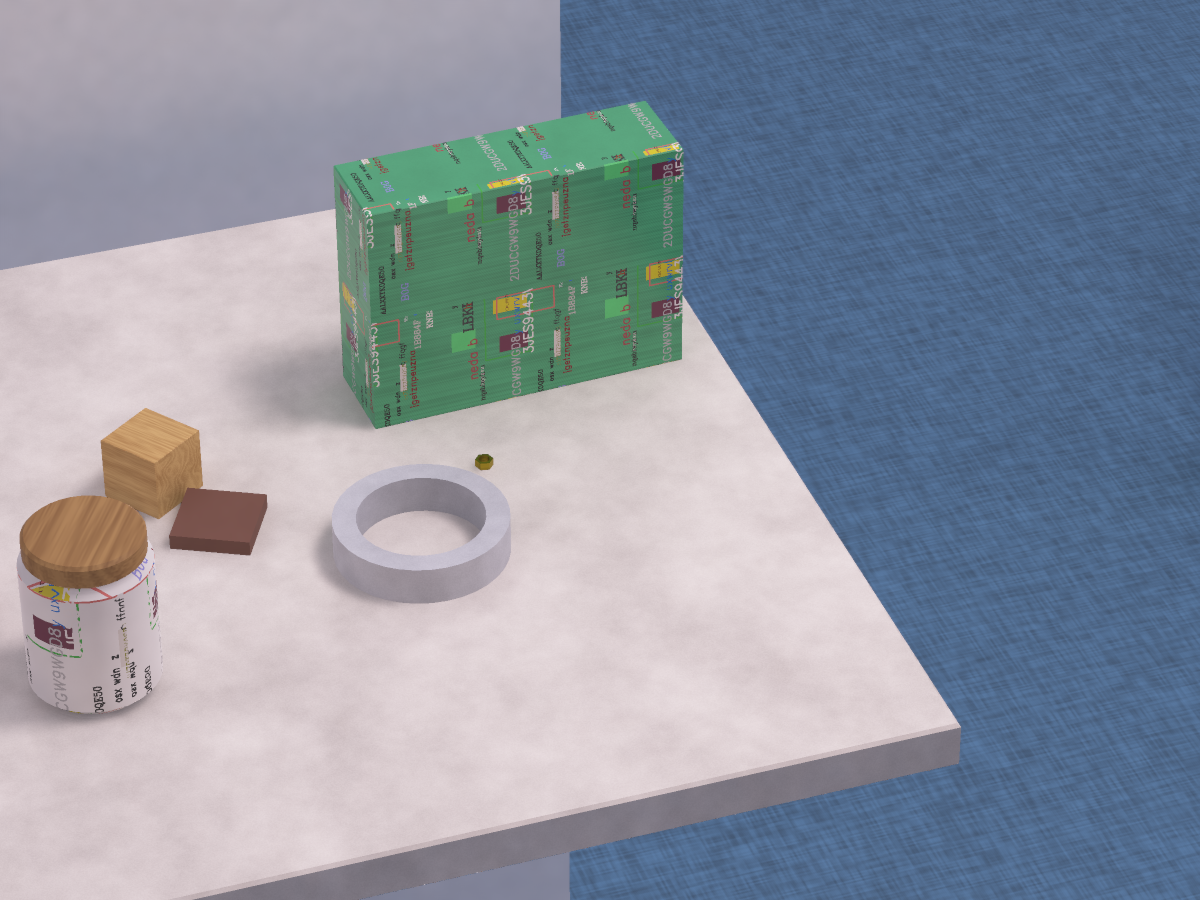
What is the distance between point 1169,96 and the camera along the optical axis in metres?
4.72

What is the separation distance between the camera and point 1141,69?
4763 mm

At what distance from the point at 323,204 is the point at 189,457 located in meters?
0.44

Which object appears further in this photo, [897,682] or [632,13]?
[632,13]

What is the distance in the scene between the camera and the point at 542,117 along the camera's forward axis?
2966 millimetres

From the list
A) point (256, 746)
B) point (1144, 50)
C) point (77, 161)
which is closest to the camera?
point (256, 746)

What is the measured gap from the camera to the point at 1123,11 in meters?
4.87

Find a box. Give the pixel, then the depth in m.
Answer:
[510, 262], 2.584 m

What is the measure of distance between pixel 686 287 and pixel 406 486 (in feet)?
6.22

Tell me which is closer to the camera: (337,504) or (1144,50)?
(337,504)

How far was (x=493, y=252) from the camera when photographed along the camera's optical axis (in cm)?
257.5

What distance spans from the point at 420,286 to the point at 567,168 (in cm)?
11.2

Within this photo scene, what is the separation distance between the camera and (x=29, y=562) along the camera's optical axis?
234.6 cm

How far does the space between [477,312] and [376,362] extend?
6.8 centimetres

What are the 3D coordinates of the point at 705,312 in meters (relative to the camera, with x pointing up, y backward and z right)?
(0.140, -4.375, 0.107)

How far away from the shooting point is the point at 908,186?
456.8 centimetres

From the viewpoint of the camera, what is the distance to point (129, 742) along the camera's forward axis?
2.38m

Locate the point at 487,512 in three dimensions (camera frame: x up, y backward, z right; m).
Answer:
(-0.036, -2.506, -0.065)
